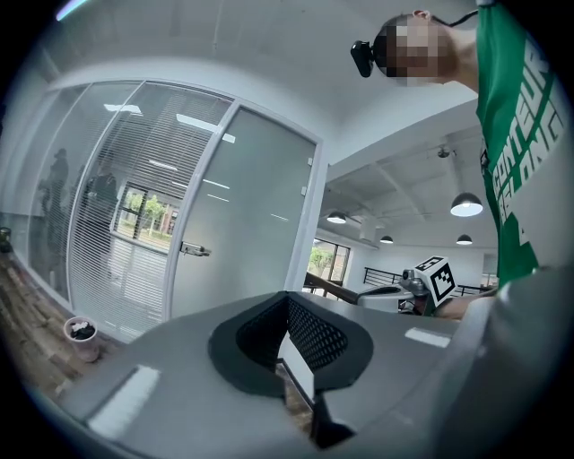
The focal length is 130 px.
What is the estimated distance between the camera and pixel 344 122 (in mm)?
1338

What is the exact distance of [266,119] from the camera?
1.073 meters

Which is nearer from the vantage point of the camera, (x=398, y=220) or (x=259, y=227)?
(x=259, y=227)

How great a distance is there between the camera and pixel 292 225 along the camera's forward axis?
3.831 ft

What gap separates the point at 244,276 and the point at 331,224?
415.4 cm

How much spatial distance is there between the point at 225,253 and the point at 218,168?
64.0 cm

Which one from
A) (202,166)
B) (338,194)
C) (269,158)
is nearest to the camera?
(202,166)

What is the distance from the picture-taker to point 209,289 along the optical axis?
2.895ft

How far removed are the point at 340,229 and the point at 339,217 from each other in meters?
1.650

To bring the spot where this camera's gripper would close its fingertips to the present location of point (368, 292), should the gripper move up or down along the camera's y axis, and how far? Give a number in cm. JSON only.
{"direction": "down", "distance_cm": 7.5}

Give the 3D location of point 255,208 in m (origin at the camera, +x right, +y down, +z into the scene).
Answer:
(-0.249, -0.134, 1.040)

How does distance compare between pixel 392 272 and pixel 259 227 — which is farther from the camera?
pixel 392 272

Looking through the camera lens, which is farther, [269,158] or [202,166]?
[269,158]

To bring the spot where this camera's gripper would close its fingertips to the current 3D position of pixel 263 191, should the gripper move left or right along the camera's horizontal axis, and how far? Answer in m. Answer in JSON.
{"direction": "left", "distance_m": 0.200}

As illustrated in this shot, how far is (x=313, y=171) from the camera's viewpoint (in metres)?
1.253

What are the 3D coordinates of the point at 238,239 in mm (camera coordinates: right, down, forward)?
(-368, 108, 985)

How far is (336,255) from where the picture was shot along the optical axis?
5853mm

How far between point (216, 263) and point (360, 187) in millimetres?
4130

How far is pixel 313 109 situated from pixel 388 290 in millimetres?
1803

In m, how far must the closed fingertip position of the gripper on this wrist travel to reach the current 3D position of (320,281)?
1.118

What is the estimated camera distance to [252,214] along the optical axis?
1030 mm

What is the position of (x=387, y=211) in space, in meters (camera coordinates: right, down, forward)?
(3.592, -0.518, 4.222)

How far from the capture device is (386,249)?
5406 millimetres

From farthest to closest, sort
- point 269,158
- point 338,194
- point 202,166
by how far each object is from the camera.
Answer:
1. point 338,194
2. point 269,158
3. point 202,166

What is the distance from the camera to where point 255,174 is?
3.418 ft

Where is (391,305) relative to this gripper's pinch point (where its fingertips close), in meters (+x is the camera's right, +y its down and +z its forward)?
(0.165, 0.079, 0.062)

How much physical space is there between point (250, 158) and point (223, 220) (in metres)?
0.545
